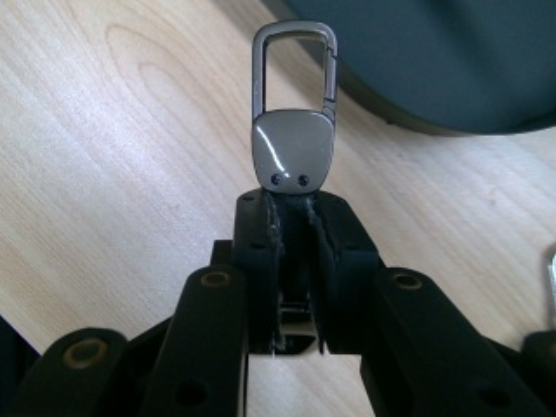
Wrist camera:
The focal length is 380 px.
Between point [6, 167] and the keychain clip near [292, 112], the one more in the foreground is the keychain clip near [292, 112].
